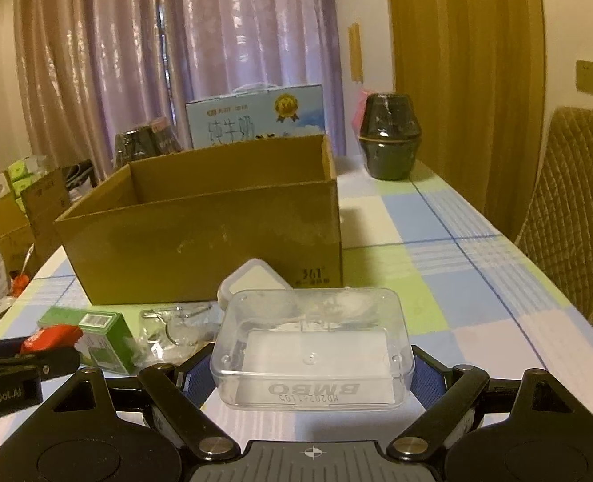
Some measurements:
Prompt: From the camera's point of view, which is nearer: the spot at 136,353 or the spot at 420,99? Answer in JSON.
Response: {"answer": "spot at 136,353"}

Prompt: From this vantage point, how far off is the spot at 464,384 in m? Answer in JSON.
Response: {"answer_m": 0.075}

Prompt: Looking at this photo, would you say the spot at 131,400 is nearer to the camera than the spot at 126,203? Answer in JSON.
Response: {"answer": true}

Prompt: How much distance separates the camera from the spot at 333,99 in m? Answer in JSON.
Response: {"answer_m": 1.500}

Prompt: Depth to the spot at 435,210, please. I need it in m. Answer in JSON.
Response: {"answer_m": 0.515}

